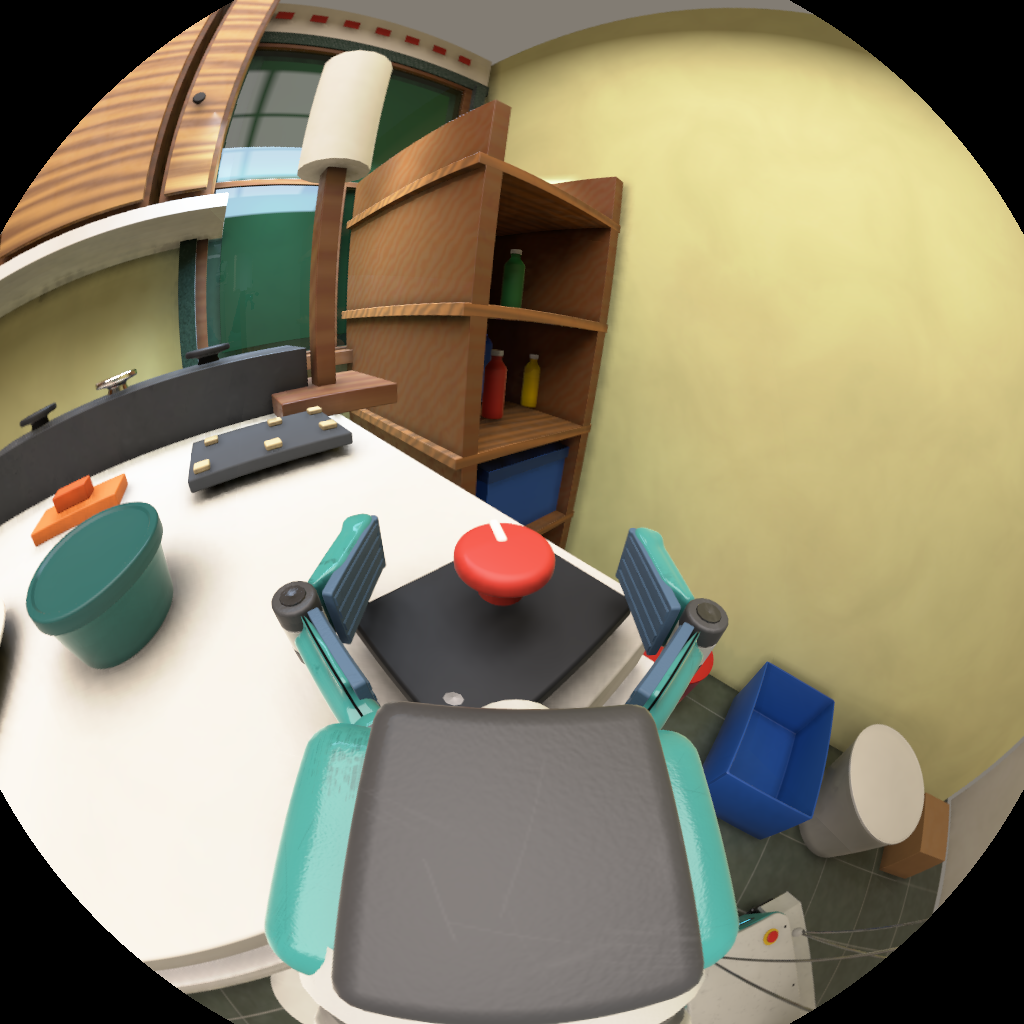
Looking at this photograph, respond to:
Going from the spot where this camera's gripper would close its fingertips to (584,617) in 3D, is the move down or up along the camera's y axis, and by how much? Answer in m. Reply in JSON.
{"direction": "down", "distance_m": 0.030}

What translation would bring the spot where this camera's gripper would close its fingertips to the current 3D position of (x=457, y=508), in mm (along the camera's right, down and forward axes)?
(-34, -16, 106)

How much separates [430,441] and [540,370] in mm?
549

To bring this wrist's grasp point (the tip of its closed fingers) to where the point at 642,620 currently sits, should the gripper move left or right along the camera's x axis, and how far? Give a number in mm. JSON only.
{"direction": "right", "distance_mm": 49}

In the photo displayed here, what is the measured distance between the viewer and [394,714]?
3.1 cm

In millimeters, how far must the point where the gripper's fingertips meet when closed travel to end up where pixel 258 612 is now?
128

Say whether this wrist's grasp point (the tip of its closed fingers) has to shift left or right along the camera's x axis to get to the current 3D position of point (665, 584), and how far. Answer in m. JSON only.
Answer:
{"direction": "right", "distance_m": 0.052}

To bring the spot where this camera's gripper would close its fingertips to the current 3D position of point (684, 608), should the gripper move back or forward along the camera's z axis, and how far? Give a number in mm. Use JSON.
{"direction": "back", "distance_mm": 37}

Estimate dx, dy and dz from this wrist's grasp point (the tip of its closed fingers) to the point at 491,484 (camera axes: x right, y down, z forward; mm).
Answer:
(-57, -94, 891)

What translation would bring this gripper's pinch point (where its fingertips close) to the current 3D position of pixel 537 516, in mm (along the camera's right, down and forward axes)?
(98, 3, 1159)

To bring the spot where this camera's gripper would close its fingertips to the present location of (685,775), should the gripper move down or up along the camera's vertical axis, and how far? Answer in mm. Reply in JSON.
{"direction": "down", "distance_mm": 29}

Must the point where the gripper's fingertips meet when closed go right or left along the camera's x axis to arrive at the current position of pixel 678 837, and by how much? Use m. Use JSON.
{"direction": "right", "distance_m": 0.019}

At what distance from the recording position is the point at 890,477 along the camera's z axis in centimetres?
53.5

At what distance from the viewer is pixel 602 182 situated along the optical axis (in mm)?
744

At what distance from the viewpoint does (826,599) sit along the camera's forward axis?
74.9 cm

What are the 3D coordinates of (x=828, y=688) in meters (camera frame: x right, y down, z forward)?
(1.115, 0.622, 0.762)

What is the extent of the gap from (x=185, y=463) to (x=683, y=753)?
46.0cm

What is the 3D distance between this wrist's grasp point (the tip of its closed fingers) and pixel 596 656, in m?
0.066

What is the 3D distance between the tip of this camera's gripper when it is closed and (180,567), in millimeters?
206

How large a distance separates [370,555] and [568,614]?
3.22 inches
